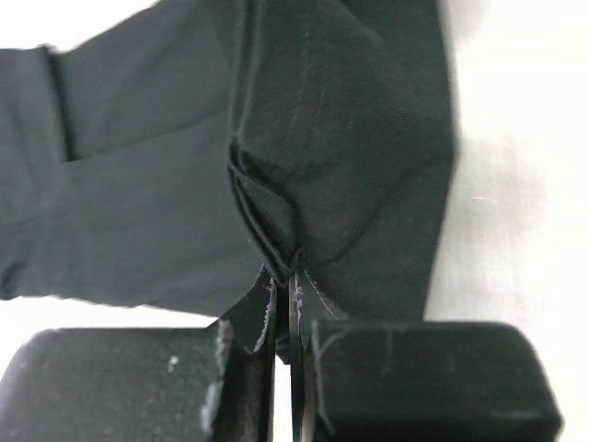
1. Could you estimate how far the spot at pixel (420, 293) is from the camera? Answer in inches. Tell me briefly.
Looks like 7.2 inches.
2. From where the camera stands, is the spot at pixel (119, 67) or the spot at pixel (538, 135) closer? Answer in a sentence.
That's the spot at pixel (538, 135).
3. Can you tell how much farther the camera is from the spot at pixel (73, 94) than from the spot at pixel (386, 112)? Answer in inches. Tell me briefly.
Just about 7.1 inches.
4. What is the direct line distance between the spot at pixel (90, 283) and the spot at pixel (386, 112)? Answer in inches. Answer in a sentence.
It comes to 12.9 inches.
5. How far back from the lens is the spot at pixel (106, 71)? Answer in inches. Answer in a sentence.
I'd say 12.3 inches.
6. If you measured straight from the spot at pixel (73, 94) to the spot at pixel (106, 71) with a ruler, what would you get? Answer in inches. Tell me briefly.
Around 2.3 inches.
